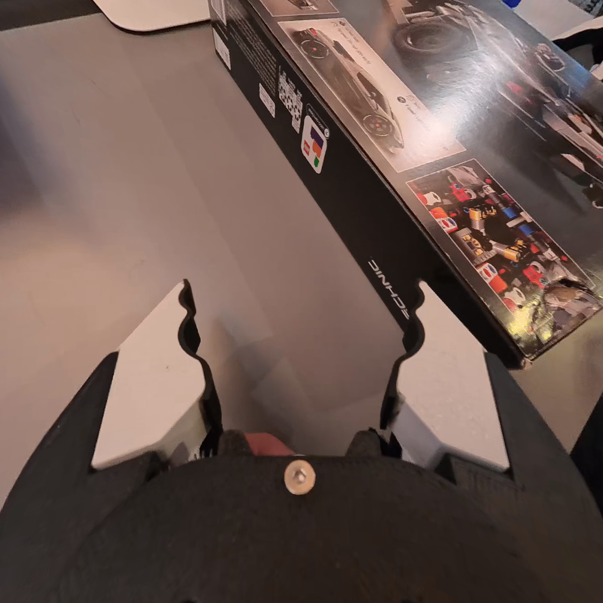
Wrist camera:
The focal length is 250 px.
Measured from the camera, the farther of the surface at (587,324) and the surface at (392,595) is the surface at (587,324).
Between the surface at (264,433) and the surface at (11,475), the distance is 0.127 meters.
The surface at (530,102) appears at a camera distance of 0.196 meters.
